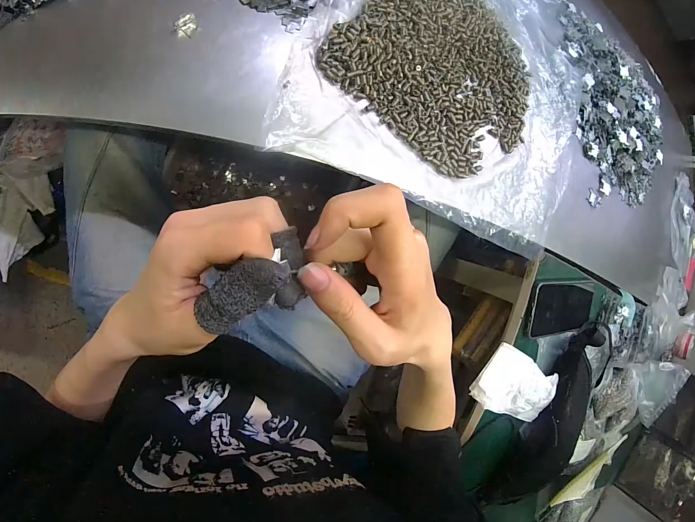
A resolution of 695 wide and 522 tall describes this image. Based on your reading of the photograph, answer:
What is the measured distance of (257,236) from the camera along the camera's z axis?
0.153 m

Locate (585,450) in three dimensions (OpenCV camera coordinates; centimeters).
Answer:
(50.9, 36.5, 50.3)

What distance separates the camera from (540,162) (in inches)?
14.28

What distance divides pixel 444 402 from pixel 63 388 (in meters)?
0.381

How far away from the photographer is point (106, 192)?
14.07 inches

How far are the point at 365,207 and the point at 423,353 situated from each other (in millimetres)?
130

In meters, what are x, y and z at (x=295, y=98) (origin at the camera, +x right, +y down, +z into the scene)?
(-0.041, -0.139, 0.270)

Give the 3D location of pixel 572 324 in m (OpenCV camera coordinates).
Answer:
(0.349, 0.088, 0.442)

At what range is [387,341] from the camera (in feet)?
0.625

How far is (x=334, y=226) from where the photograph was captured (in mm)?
157

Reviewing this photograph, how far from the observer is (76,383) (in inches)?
8.50

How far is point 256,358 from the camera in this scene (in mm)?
419

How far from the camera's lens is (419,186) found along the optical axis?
12.36 inches

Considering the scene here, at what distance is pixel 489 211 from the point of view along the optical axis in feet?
1.144

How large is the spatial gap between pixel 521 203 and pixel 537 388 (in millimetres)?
246

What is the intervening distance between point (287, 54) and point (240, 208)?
18.2 centimetres

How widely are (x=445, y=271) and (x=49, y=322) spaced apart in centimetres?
113.0

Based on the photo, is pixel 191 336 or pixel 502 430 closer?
pixel 191 336

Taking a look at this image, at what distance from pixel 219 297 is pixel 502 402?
41.6cm
